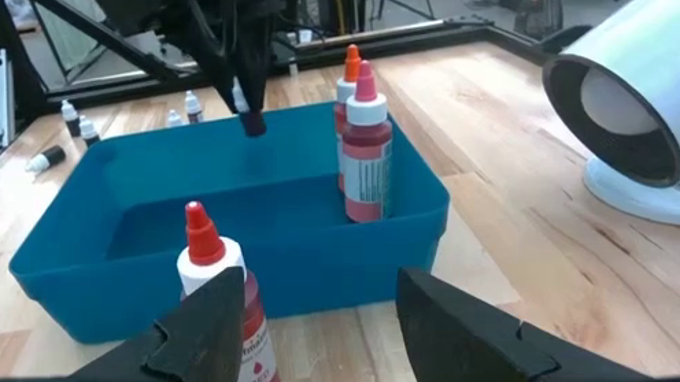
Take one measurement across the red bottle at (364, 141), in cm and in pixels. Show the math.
Physical span ≈ 3.3 cm
Edge pixels: (343, 141), (391, 141)
Span in pixels = 391 - 343 = 48 px
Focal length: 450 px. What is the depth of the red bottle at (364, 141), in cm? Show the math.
Distance from the camera = focal length × physical span / span in pixels = 450 × 3.3 / 48 = 30.9 cm
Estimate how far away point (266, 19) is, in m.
0.314
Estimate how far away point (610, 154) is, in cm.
30.6
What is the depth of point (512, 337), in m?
0.069
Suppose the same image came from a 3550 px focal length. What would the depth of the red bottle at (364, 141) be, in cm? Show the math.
Distance from the camera = focal length × physical span / span in pixels = 3550 × 3.3 / 48 = 244.1 cm
